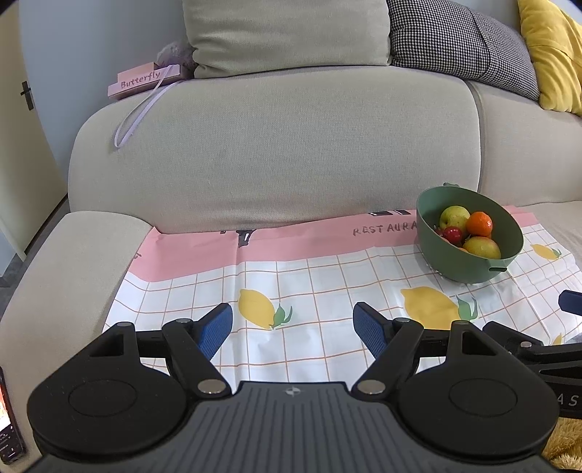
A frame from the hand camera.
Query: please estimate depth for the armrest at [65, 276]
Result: 14.2 in
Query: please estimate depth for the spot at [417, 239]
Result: 17.7 in
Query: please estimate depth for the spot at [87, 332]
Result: 12.1 in
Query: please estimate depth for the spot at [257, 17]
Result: 15.2 in
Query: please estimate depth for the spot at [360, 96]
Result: 18.1 in
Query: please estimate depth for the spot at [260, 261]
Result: 17.0 in
